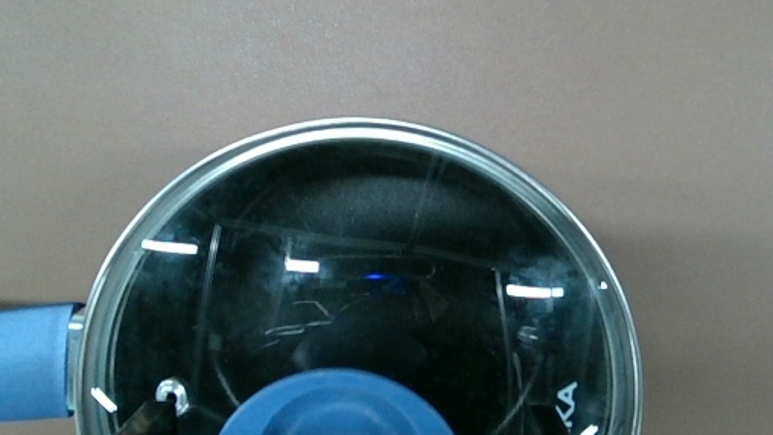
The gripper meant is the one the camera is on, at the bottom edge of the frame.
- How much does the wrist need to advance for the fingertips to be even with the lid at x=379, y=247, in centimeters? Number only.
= 2.4
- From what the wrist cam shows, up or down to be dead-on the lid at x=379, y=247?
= up
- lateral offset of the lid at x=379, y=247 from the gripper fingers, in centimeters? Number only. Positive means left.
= -0.7
